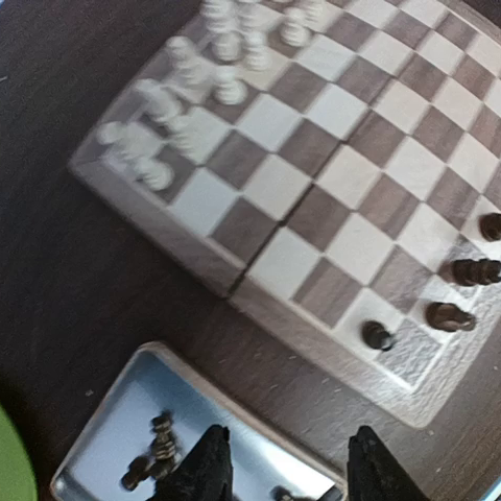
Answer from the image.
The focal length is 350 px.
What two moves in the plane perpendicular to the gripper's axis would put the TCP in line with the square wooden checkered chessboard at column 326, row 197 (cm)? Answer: right 2.0 cm / up 3.8 cm
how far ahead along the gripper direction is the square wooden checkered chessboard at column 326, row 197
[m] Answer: 0.130 m
